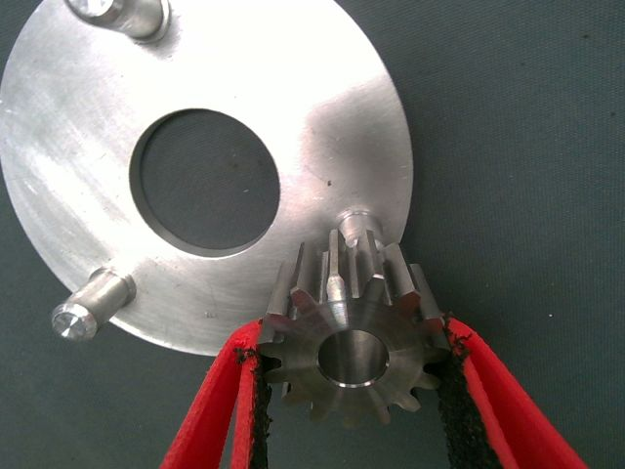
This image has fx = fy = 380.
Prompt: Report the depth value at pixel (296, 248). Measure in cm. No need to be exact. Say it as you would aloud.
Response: thirteen centimetres

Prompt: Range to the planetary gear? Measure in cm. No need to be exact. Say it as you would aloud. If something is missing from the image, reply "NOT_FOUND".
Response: eight centimetres

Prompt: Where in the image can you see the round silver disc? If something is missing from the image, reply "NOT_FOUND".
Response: (322, 117)

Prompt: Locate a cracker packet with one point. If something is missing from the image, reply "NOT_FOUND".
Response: NOT_FOUND

